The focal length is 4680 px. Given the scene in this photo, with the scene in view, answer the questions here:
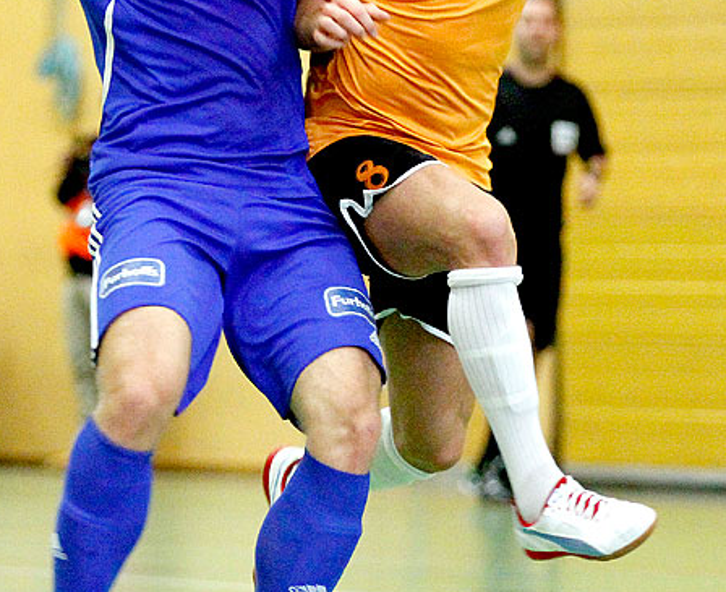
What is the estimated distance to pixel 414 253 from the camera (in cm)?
1012

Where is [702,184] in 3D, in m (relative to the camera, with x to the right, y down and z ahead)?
(1.92, -0.63, 26.53)

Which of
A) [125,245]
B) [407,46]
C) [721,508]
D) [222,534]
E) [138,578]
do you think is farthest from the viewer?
[721,508]

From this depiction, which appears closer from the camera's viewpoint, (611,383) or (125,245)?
(125,245)

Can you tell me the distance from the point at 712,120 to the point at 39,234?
6340 millimetres

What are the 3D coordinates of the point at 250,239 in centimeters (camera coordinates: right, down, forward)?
(-22, -11, 904)

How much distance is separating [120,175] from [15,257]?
22.5 m

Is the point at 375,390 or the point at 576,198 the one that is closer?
the point at 375,390

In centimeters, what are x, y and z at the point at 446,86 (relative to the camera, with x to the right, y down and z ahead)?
(19, -47, 1052)

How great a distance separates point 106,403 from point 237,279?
0.66 m

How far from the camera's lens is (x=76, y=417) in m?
30.8

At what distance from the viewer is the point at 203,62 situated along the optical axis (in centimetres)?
919

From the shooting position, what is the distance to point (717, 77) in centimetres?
2647

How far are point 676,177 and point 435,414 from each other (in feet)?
51.2

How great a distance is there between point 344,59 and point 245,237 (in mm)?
1580

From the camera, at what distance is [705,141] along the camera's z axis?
2652 cm

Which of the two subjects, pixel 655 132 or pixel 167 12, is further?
pixel 655 132

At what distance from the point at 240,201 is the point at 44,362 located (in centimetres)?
2221

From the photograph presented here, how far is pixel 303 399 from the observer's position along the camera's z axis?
8.76 m

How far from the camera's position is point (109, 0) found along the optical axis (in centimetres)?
933

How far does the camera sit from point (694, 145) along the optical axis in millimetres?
26602

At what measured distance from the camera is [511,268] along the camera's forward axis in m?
10.2

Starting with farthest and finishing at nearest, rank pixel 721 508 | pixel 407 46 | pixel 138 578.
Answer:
1. pixel 721 508
2. pixel 138 578
3. pixel 407 46
